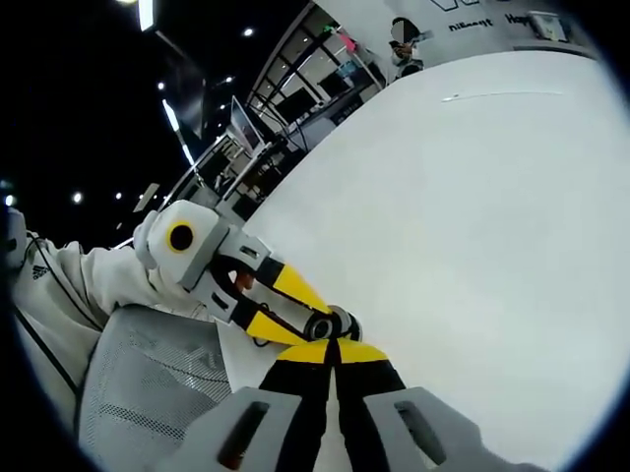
How far from the camera would you say the surface at (472,338) is?
(a) 3.3 in (b) 2.1 in
(a)
How far from the camera would you say the surface at (422,183) is?
(a) 3.8 in (b) 7.7 in
(b)
How far from the camera would you say the surface at (295,247) is?
(a) 11.3 in (b) 20.3 in (c) 36.5 in (d) 65.8 in
(a)
